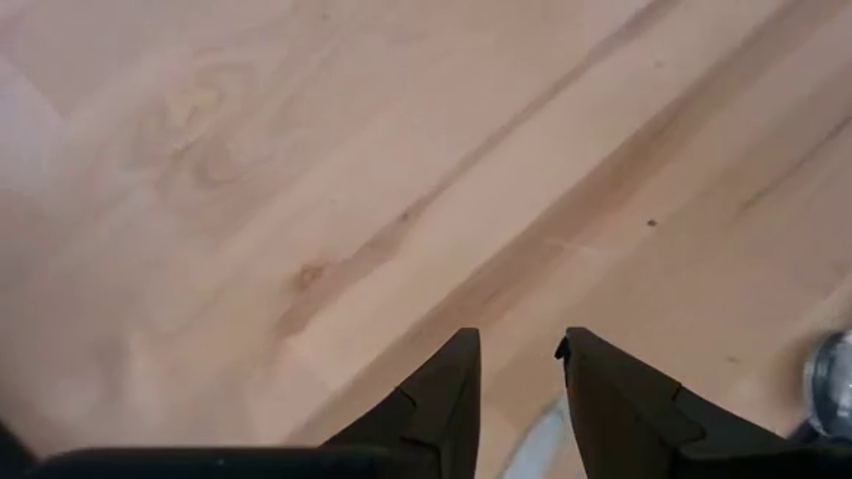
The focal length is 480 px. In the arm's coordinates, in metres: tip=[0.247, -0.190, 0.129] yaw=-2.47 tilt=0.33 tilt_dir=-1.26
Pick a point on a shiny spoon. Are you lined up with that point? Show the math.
Shiny spoon: pixel (838, 369)
Spot straight below the gripper: (462, 296)
Error right in the image ≈ 0.203 m
Error up in the image ≈ -0.041 m
Image right, in the arm's axes = (cos(yaw), sin(yaw)) = (cos(-2.47), sin(-2.47)) = (-0.783, -0.622)
Image up, in the arm's axes = (-sin(yaw), cos(yaw)) = (0.622, -0.783)
Move = error right · image right + error up · image up = 0.203 · (-0.783, -0.622) + (-0.041) · (0.622, -0.783) = (-0.184, -0.094) m
Goal = tip + move = (0.247, -0.190) + (-0.184, -0.094) = (0.063, -0.284) m
Distance to move = √((-0.184)² + (-0.094)²) = 0.207 m
Lined up (within 0.02 m)? 0.207 ≥ 0.02, so no
